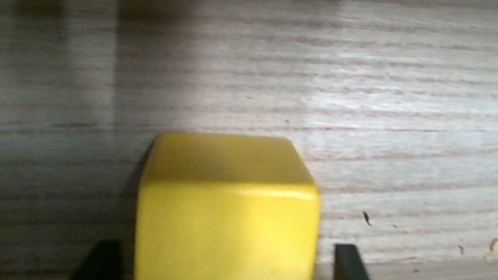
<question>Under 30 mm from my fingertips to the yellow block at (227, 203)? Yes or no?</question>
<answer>No</answer>
